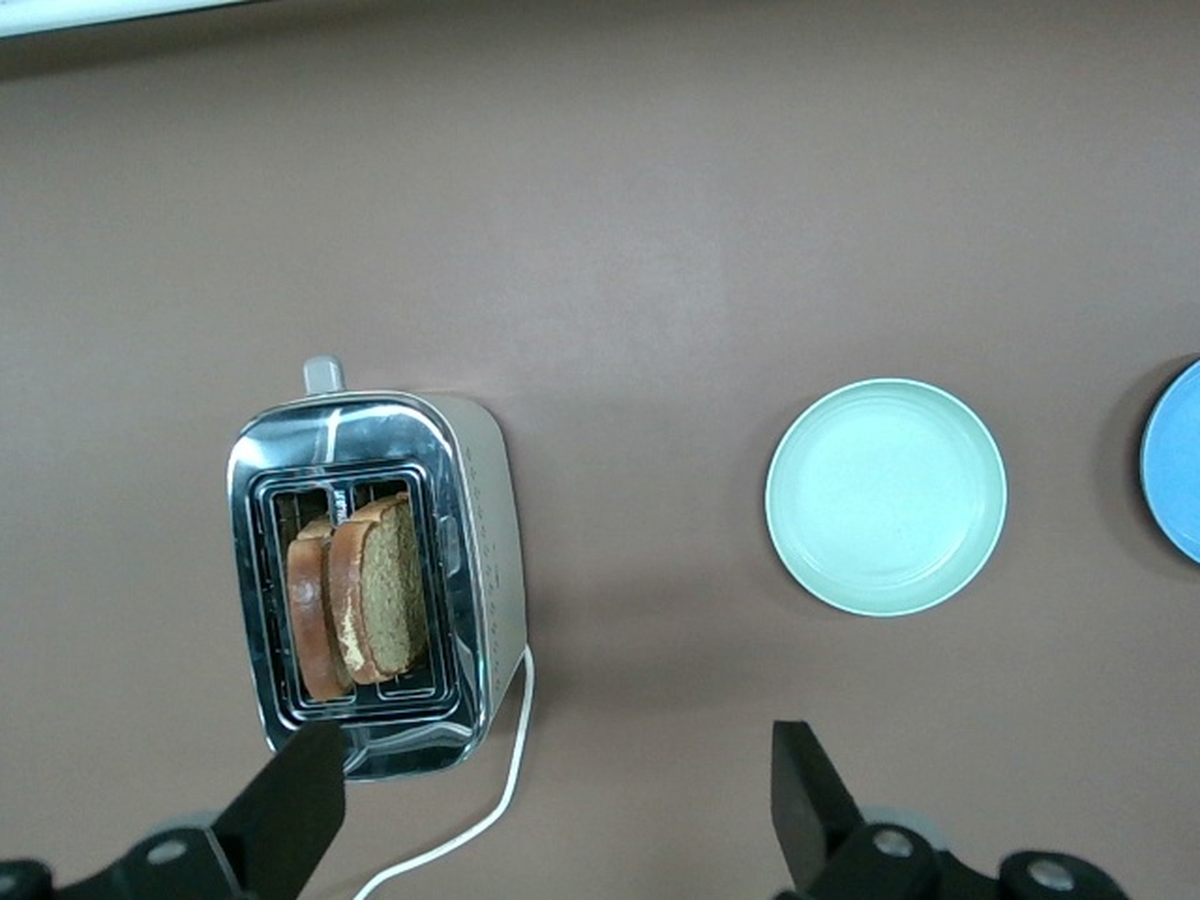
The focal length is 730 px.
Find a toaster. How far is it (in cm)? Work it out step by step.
Location: (330, 450)
Opposite edges: (358, 392), (404, 775)
Size in pixels = sqrt((404 - 358)**2 + (775 - 392)**2) = 386 px
Physical size ~ 24.7 cm
Depth = focal length * physical size / size in pixels = 730 * 24.7 / 386 = 46.7 cm
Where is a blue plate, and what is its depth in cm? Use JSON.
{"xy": [1172, 430], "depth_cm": 59.4}
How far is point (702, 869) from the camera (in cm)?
65.0
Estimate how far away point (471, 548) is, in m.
0.459
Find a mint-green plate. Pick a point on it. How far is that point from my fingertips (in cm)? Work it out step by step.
Where the fingertips would meet: at (560, 732), depth ~ 16.4 cm
Mint-green plate: at (885, 479), depth ~ 61.4 cm
Forward = object depth - fingertip depth = 61.4 - 16.4 = 45.0 cm
Right of the fingertips ~ 24.7 cm
Down from the fingertips ~ -4.4 cm
Straight-line distance = sqrt(forward**2 + right**2 + down**2) = sqrt(45.0**2 + 24.7**2 + (-4.4)**2) = 51.5 cm
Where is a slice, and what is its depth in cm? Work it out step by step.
Location: (377, 599)
Opposite edges: (366, 505), (387, 680)
Size in pixels = sqrt((387 - 366)**2 + (680 - 505)**2) = 176 px
Physical size ~ 10.6 cm
Depth = focal length * physical size / size in pixels = 730 * 10.6 / 176 = 44.0 cm
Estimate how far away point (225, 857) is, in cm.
10.4
